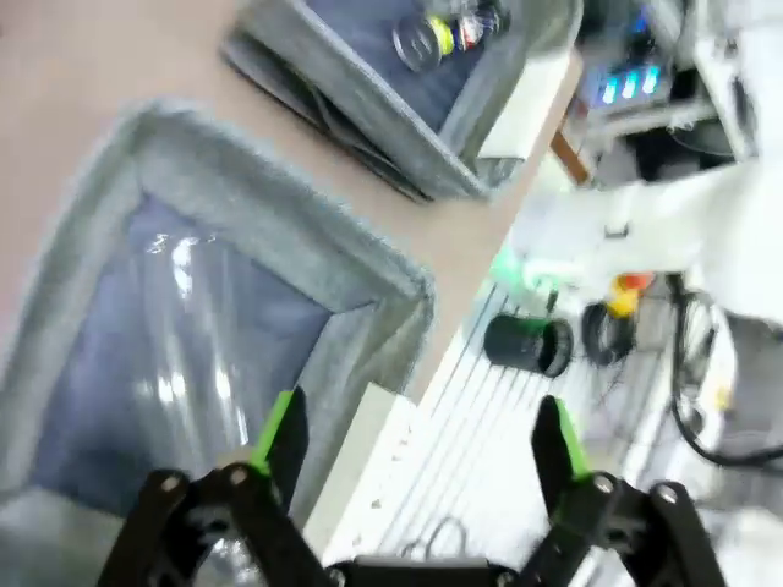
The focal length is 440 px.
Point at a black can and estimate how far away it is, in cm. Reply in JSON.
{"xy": [536, 345], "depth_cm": 57.1}
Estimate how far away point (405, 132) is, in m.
0.273
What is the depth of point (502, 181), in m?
0.317
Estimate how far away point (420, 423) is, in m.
0.328
